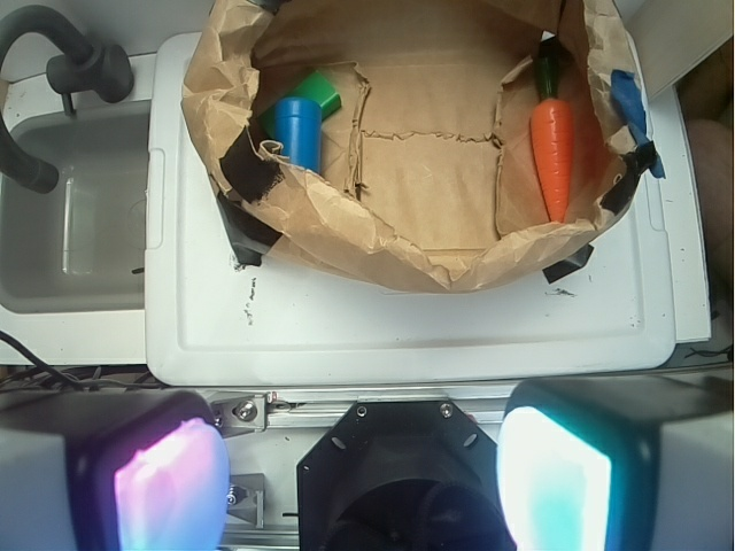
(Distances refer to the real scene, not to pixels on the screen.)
Measure point [407, 172] to point [161, 359], straight line.
=> 235 millimetres
does the camera sit more than 200 millimetres from point [360, 378]
=> Yes
depth from camera for point [377, 261]
=> 177 millimetres
In this picture, how far from the camera is point [407, 172]?
=> 286 millimetres
What's the depth to point [519, 193]?
=> 279 millimetres
